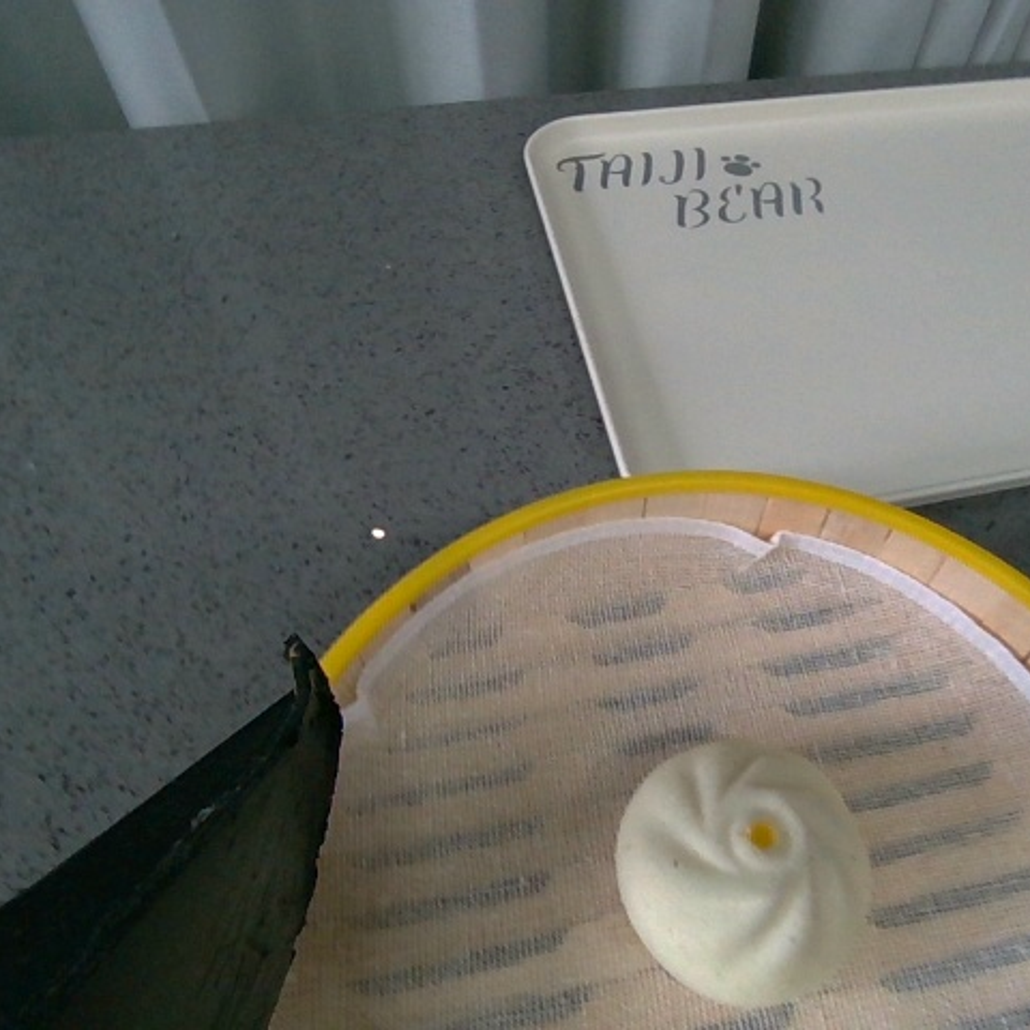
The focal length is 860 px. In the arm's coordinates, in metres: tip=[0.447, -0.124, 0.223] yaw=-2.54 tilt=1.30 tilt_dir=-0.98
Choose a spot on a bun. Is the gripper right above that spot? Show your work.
Bun: at (743, 870)
Going straight down, the gripper lands at: (628, 1008)
Error right in the image ≈ 0.022 m
Error up in the image ≈ 0.016 m
Image right, in the arm's axes = (cos(yaw), sin(yaw)) = (cos(-2.54), sin(-2.54)) = (-0.824, -0.566)
Image up, in the arm's axes = (-sin(yaw), cos(yaw)) = (0.566, -0.824)
Move = error right × image right + error up × image up = 0.022 × (-0.824, -0.566) + 0.016 × (0.566, -0.824) = (-0.009, -0.026) m
New position = tip + move = (0.447, -0.124) + (-0.009, -0.026) = (0.438, -0.150) m
Distance to move = √((-0.009)² + (-0.026)²) = 0.028 m
Lined up (within 0.02 m)? 0.028 ≥ 0.02, so no
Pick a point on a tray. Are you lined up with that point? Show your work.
Tray: at (893, 282)
Going straight down, the gripper lands at: (628, 1008)
Error right in the image ≈ 0.126 m
Error up in the image ≈ 0.302 m
Image right, in the arm's axes = (cos(yaw), sin(yaw)) = (cos(-2.54), sin(-2.54)) = (-0.824, -0.566)
Image up, in the arm's axes = (-sin(yaw), cos(yaw)) = (0.566, -0.824)
Move = error right × image right + error up × image up = 0.126 × (-0.824, -0.566) + 0.302 × (0.566, -0.824) = (0.067, -0.320) m
New position = tip + move = (0.447, -0.124) + (0.067, -0.320) = (0.514, -0.444) m
Distance to move = √(0.067² + (-0.320)²) = 0.327 m
Lined up (within 0.02 m)? 0.327 ≥ 0.02, so no
